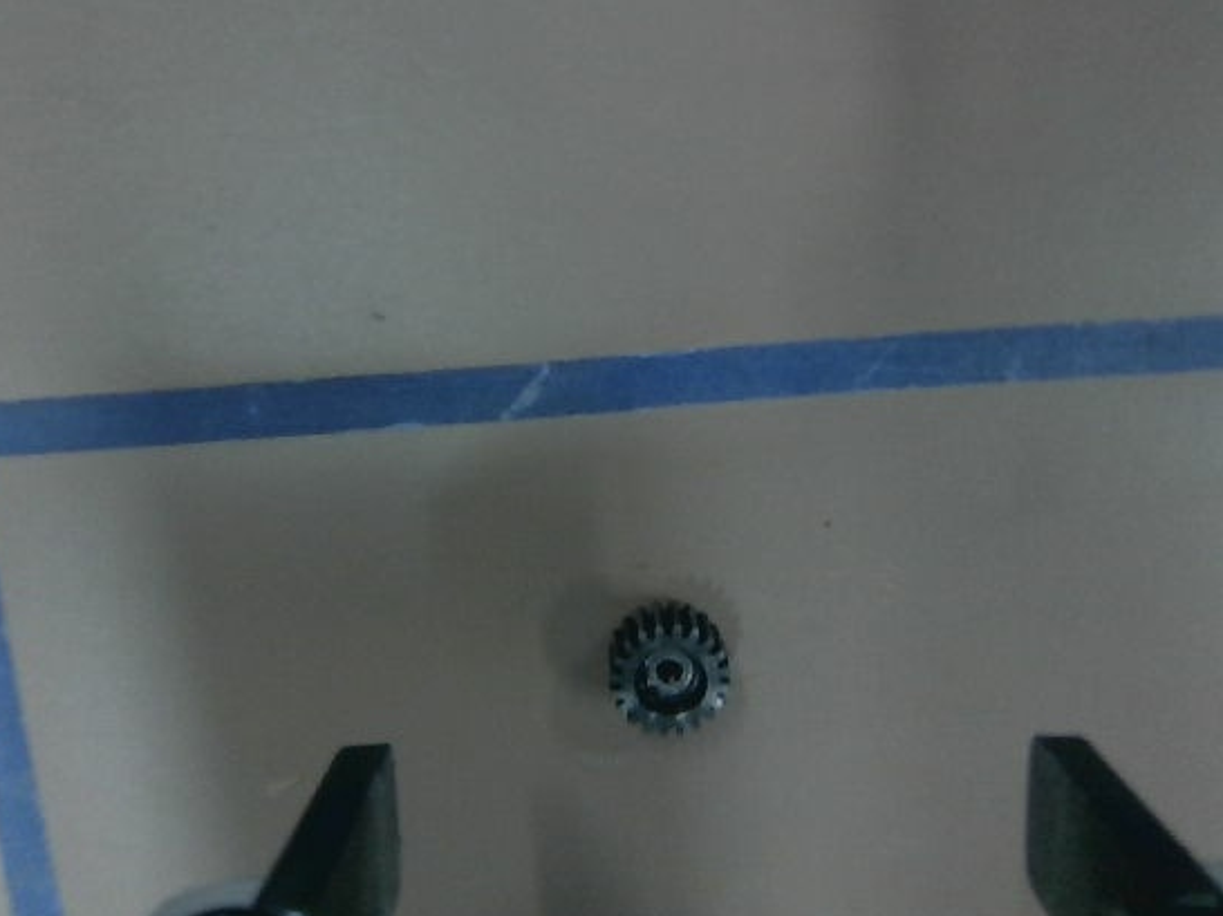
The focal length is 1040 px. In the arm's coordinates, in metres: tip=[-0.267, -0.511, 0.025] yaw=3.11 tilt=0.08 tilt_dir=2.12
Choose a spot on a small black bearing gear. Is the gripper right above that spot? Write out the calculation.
Small black bearing gear: pixel (670, 679)
Spot straight below the gripper: (686, 675)
Offset right in the picture ≈ -0.003 m
Offset up in the picture ≈ -0.001 m
Picture right, in the arm's axes = (cos(yaw), sin(yaw)) = (cos(3.11), sin(3.11)) = (-1.000, 0.032)
Picture up, in the arm's axes = (-sin(yaw), cos(yaw)) = (-0.032, -1.000)
Move = offset right × picture right + offset up × picture up = -0.003 × (-1.000, 0.032) + (-0.001) × (-0.032, -1.000) = (0.003, 0.001) m
Target = tip + move = (-0.267, -0.511) + (0.003, 0.001) = (-0.264, -0.510) m
Length of the move = √(0.003² + 0.001²) = 0.003 m
Lined up (within 0.02 m)? 0.003 < 0.02, so yes
